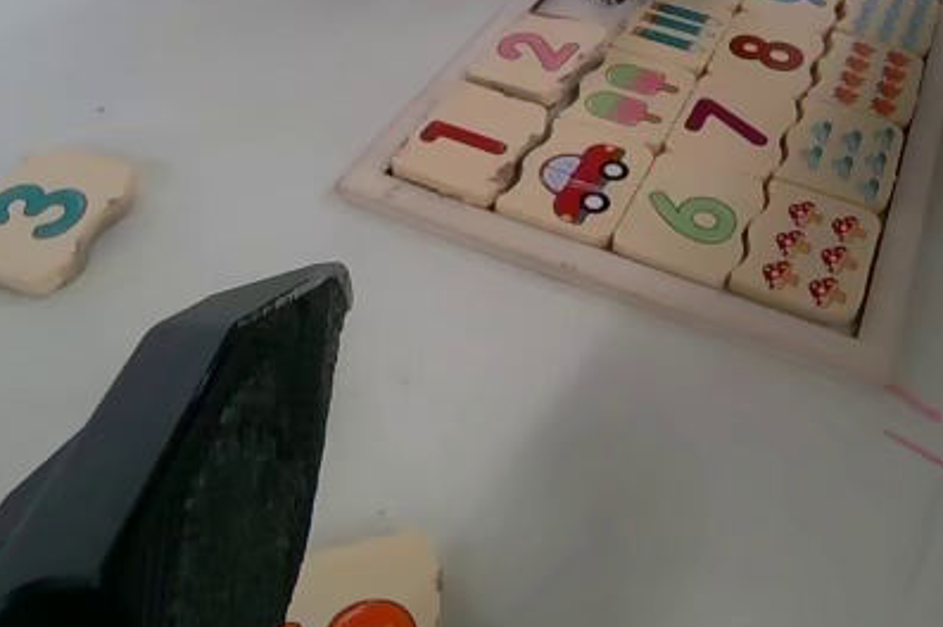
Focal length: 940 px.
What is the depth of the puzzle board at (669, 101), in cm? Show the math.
Physical span: about 13.1 cm
Opposite edges: (463, 48), (935, 170)
Span in the image = sqrt((935 - 463)^2 + (170 - 48)^2) = 488 px
Distance from the camera = focal length * physical span / span in the image = 940 * 13.1 / 488 = 25.2 cm
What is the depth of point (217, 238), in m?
0.207
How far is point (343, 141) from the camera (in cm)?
23.4
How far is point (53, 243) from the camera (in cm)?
19.6
